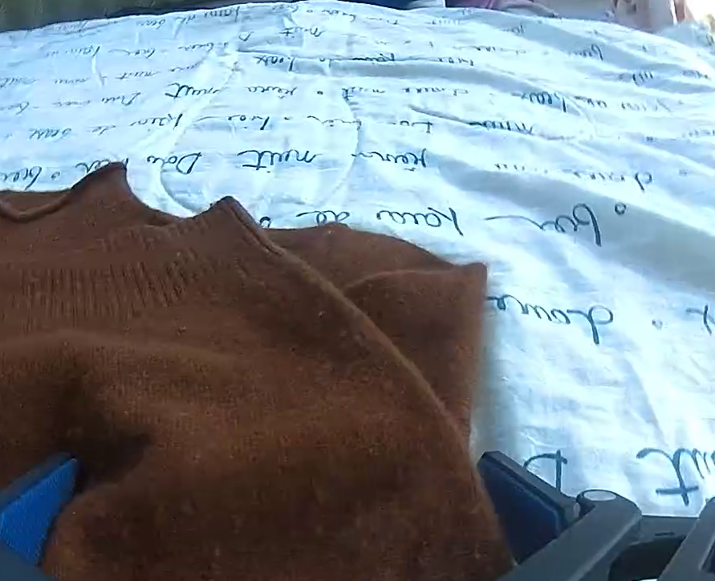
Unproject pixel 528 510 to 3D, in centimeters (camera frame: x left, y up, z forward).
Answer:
(-3.2, -3.9, 10.1)

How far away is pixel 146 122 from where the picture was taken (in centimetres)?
37.4

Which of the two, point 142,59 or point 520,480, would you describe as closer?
point 520,480

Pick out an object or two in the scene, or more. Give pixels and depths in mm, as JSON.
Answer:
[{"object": "white sheet", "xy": [611, 232], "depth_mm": 238}]

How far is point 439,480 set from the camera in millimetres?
126

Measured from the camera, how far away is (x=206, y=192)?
285 mm

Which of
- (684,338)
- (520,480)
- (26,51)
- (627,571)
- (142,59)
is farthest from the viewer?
(26,51)

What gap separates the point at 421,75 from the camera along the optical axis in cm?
44.3

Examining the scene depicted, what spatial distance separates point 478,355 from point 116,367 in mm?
105

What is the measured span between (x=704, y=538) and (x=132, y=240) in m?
0.226

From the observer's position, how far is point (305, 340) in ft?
0.560

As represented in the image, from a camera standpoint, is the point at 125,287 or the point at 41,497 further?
the point at 125,287

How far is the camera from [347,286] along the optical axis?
0.635 feet

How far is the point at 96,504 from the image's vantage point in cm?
11.1

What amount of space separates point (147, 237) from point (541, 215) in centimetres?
17.1

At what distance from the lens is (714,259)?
0.693 ft

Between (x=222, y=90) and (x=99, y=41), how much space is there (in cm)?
23.4

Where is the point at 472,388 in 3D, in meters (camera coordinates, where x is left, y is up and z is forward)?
(-0.032, -0.027, 0.163)
